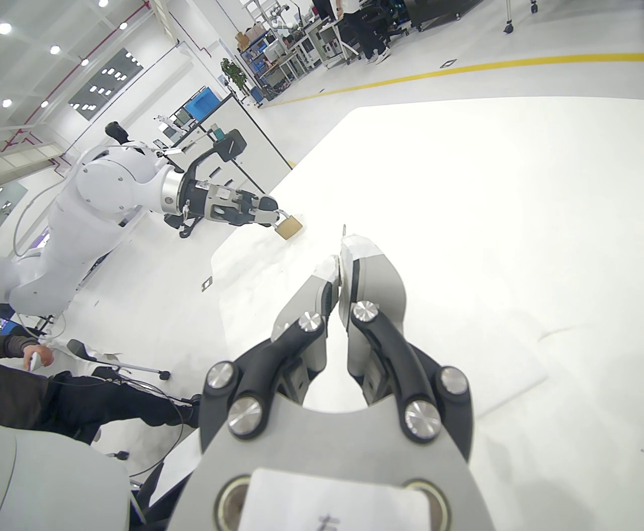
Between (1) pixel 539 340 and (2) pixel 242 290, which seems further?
(2) pixel 242 290

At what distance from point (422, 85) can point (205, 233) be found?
114.74 inches

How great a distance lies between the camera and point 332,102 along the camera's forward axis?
11.413 feet

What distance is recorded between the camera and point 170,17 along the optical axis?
4352 millimetres

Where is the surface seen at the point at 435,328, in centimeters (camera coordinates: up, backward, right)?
(-6.7, -22.5, 9.9)

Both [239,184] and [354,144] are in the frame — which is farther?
[239,184]

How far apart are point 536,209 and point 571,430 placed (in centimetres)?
19.1

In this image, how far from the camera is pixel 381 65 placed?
331.5 centimetres

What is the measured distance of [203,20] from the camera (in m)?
4.574

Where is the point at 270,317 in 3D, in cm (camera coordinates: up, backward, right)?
(-9.4, -37.0, -8.8)

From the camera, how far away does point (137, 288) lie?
3108 mm

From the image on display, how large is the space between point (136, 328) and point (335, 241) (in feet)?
9.967

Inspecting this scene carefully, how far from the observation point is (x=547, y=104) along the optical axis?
11.92 inches

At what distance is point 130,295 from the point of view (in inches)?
122.55

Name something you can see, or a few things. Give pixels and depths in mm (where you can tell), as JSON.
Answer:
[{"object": "lock", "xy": [288, 227], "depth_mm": 471}, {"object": "key", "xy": [344, 230]}]

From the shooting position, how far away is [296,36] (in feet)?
15.716

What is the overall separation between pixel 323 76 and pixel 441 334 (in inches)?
238.25

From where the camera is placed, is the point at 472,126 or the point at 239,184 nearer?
the point at 472,126
